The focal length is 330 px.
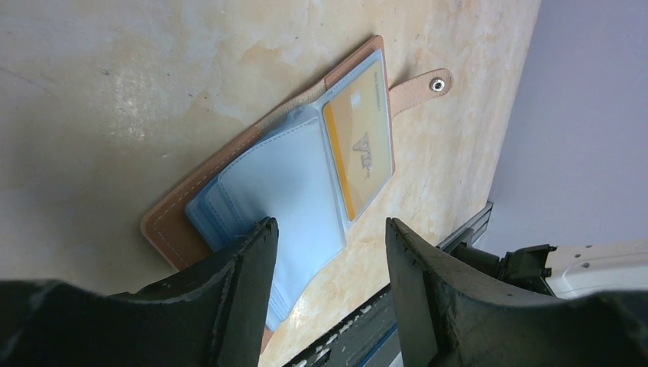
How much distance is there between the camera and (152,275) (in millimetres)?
118

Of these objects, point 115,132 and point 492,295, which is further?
point 115,132

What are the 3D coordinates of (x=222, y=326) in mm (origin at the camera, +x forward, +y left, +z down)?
(77, 25, 33)

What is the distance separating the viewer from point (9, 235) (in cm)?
8.3

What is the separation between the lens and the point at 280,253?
0.16 meters

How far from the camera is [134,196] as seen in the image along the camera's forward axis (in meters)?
0.11

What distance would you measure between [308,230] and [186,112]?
86 mm

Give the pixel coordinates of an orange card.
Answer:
[363, 144]

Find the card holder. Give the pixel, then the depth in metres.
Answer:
(306,175), 0.160 metres

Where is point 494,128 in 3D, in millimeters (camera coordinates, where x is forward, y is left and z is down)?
(563, -282, -95)

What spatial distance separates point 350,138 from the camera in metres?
0.18

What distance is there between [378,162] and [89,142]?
0.16 m

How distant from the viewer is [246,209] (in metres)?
0.14

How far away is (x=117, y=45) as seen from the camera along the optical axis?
0.09 m

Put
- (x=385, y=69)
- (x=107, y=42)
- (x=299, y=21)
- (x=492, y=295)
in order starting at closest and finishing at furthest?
(x=492, y=295), (x=107, y=42), (x=299, y=21), (x=385, y=69)

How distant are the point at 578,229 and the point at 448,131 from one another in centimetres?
53.5

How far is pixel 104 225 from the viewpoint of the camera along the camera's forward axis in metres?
0.10

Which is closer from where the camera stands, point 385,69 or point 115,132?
point 115,132
